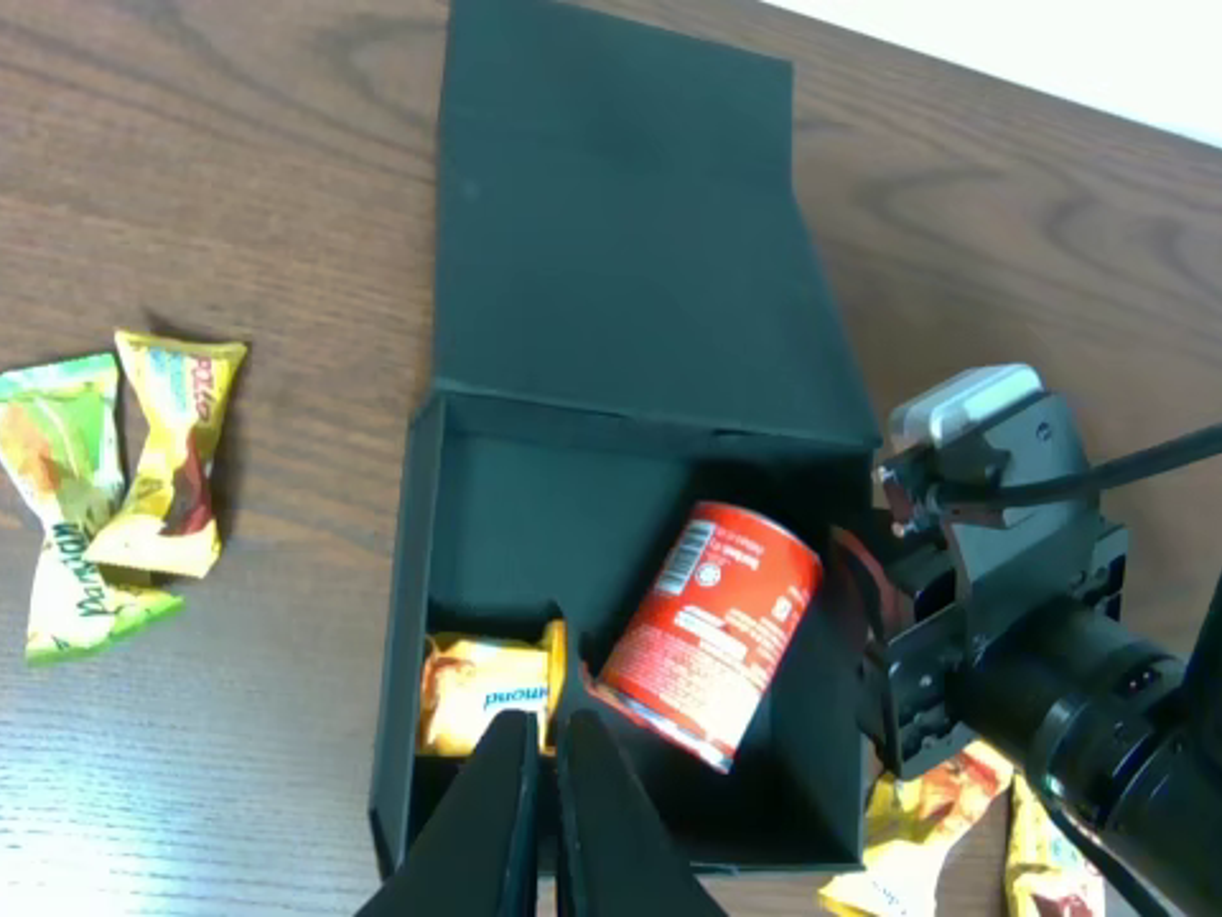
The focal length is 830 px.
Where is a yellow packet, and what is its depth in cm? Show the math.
Pixel: (161, 536)
Opposite edges: (151, 568), (180, 343)
Size in the image = sqrt((180 - 151)**2 + (568 - 343)**2) = 227 px
Physical size ~ 9.4 cm
Distance from the camera = focal length * physical size / size in the image = 830 * 9.4 / 227 = 34.4 cm
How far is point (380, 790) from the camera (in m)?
0.355
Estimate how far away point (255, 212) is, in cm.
38.7
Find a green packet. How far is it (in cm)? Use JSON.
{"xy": [42, 406], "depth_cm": 33.5}
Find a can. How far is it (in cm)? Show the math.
Pixel: (693, 663)
Opposite edges: (660, 729), (774, 524)
Size in the image = sqrt((774 - 660)**2 + (729 - 524)**2) = 235 px
Physical size ~ 10.0 cm
Distance from the camera = focal length * physical size / size in the image = 830 * 10.0 / 235 = 35.3 cm
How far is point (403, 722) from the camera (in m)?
0.316
